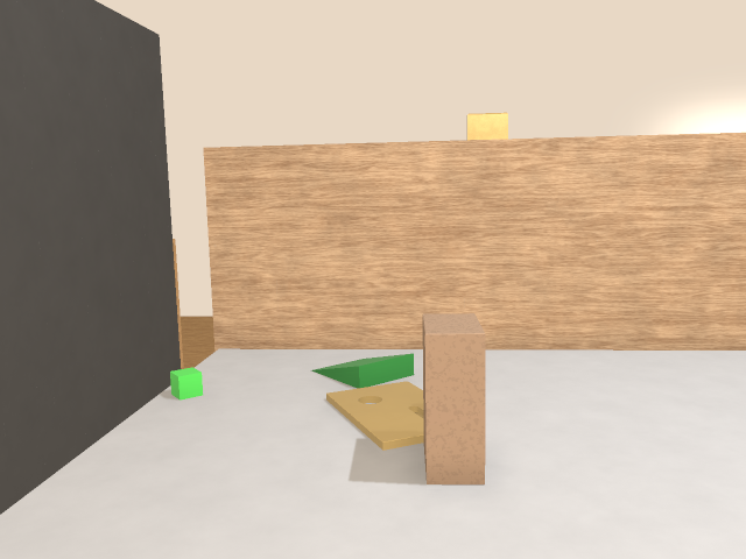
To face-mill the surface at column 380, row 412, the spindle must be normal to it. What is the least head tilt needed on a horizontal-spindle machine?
90 deg
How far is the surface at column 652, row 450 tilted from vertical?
90 deg
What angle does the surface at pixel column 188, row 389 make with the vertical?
0 deg
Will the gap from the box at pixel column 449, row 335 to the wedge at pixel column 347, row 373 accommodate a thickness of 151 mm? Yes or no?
yes
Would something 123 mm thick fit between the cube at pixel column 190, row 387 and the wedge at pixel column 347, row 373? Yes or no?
yes
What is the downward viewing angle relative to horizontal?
8 deg
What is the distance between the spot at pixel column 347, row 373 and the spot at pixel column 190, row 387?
232 mm
